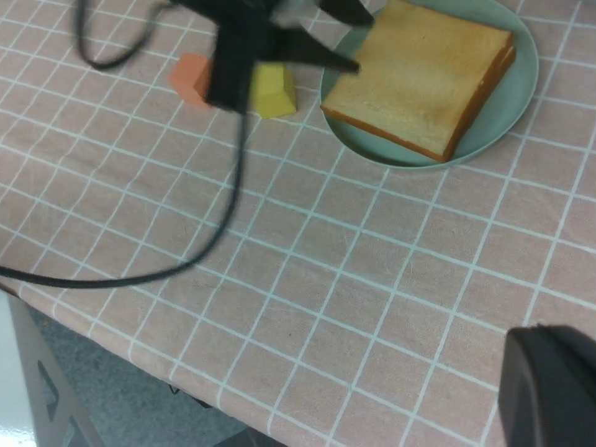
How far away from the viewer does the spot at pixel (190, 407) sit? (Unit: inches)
48.6 in
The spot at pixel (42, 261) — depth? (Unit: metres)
0.560 m
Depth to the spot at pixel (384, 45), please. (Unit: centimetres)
47.3 cm
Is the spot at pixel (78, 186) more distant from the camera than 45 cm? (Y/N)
Y
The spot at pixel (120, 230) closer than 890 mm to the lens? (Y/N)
Y
